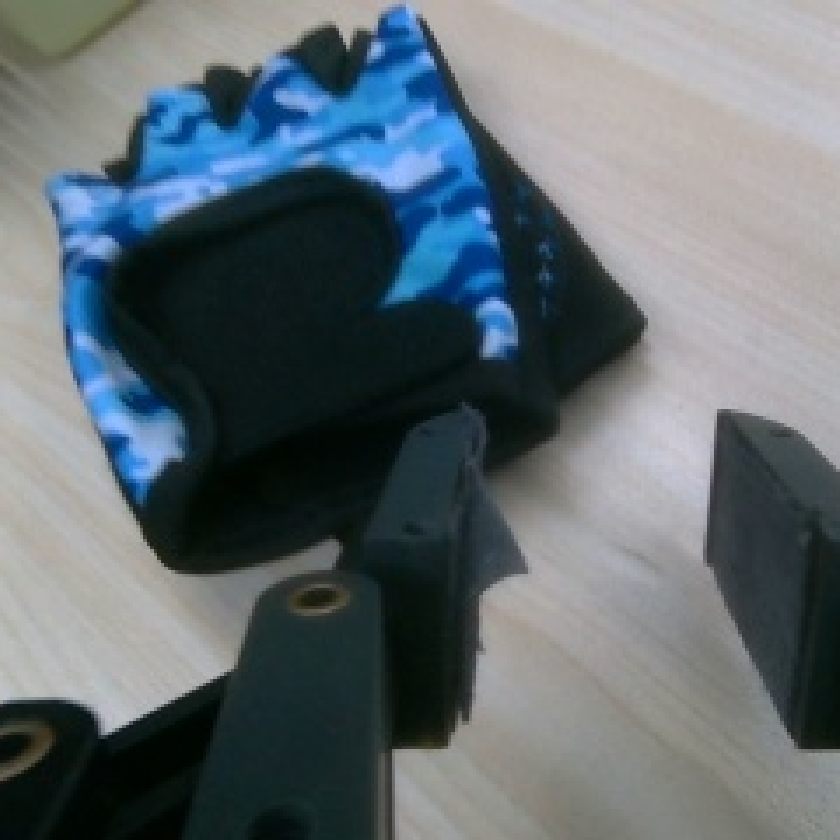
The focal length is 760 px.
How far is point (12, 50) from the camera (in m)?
0.220
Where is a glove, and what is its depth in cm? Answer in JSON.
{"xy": [334, 281], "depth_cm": 14.1}
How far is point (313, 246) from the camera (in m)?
0.145
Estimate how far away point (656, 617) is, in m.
0.129
